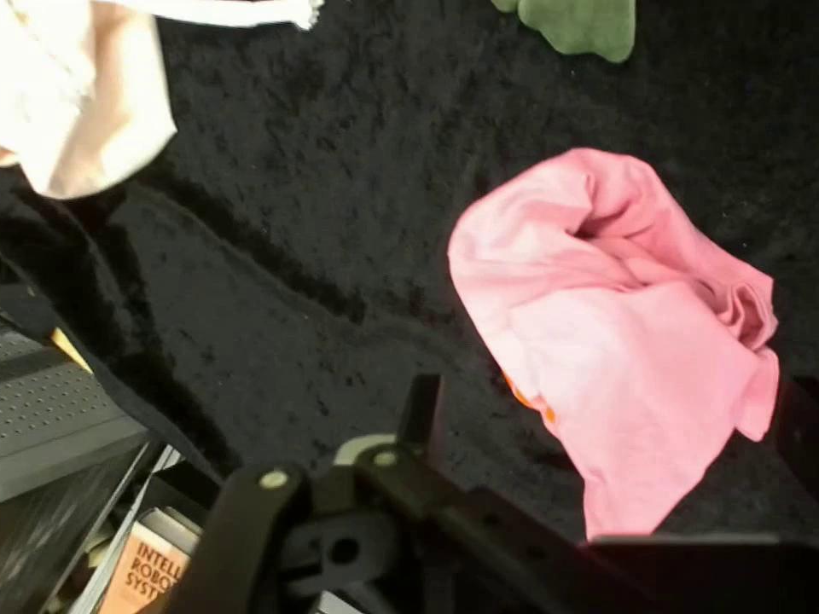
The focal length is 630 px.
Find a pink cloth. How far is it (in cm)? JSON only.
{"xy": [618, 309], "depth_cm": 27.1}
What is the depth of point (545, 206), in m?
0.308
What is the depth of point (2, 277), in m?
0.416
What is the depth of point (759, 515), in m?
0.332
